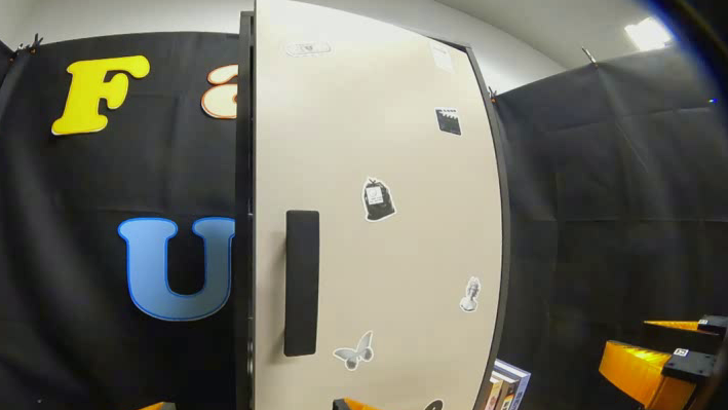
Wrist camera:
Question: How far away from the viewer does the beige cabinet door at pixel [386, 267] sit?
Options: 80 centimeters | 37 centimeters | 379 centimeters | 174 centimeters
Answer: 37 centimeters

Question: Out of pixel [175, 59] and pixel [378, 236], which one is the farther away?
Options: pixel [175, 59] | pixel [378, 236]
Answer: pixel [175, 59]

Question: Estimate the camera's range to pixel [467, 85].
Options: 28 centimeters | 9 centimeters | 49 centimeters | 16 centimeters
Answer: 49 centimeters

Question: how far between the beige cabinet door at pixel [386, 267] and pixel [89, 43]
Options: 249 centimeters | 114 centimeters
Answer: 114 centimeters

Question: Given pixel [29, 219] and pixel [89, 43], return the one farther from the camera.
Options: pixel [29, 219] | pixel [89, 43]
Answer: pixel [89, 43]

